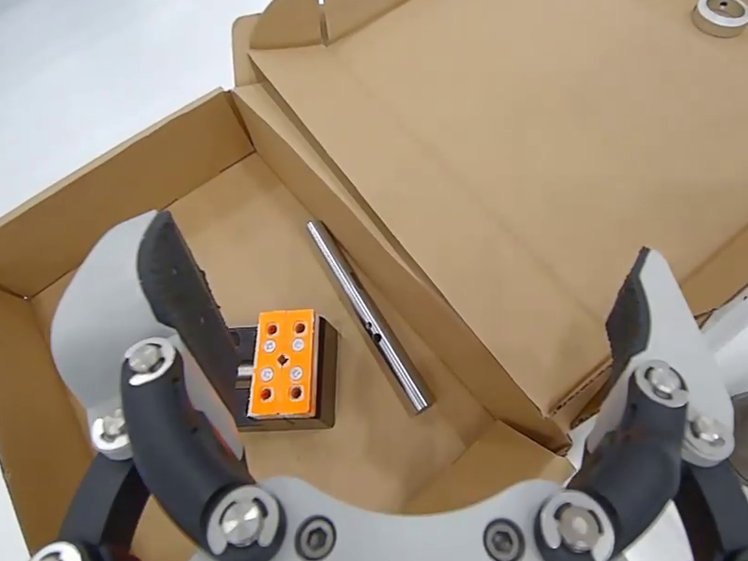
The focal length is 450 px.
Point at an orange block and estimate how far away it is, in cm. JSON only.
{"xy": [282, 369], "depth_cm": 23.5}
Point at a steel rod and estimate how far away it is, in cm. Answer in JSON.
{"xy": [366, 320], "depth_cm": 28.6}
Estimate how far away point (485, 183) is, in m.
0.280
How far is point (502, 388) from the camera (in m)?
0.217
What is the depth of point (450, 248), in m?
0.244
